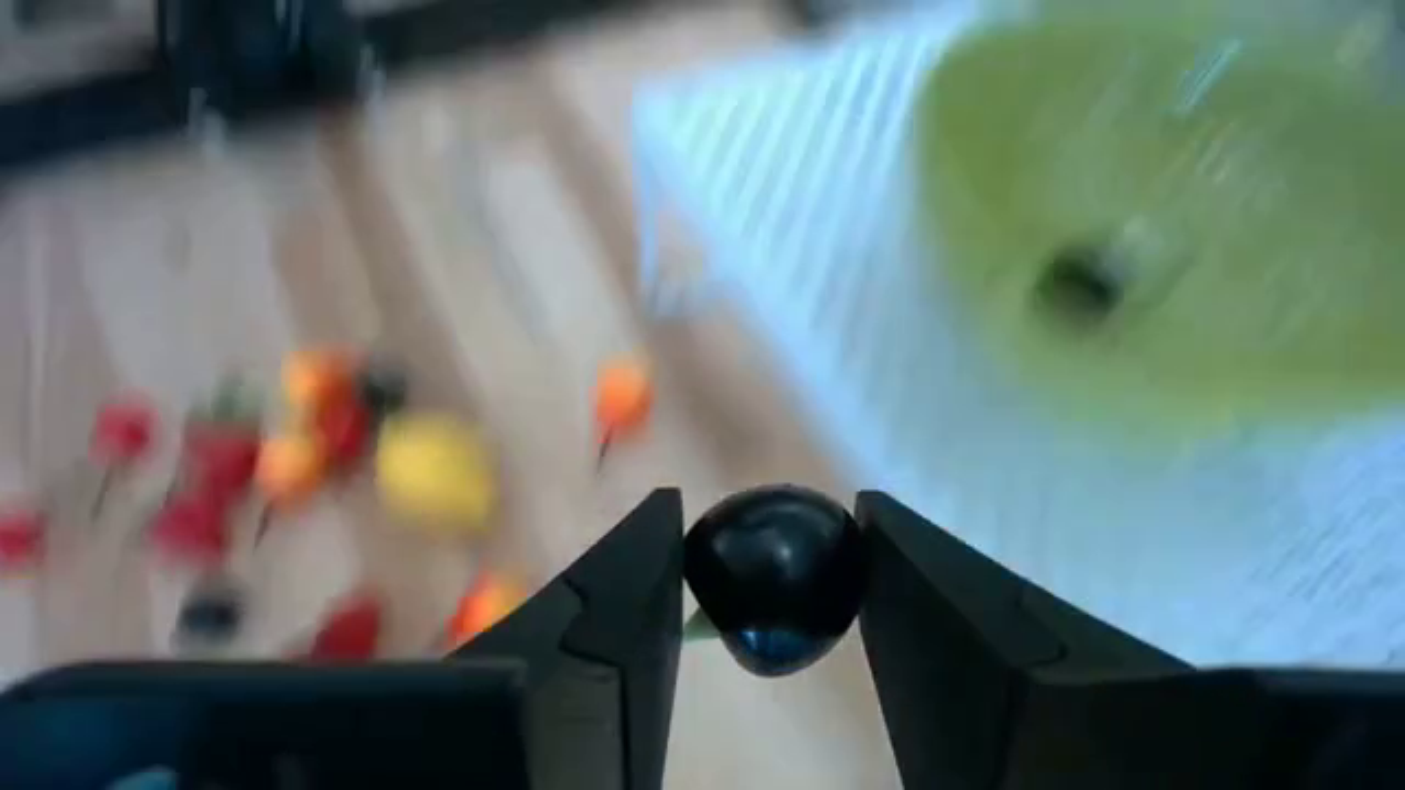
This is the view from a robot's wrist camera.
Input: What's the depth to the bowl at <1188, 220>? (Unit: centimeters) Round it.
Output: 24cm, roughly.
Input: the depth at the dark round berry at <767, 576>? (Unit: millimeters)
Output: The dark round berry at <767, 576> sits about 93mm away.
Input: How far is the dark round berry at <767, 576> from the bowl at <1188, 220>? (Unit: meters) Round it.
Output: Roughly 0.23m in a straight line.
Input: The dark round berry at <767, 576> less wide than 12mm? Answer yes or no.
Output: no
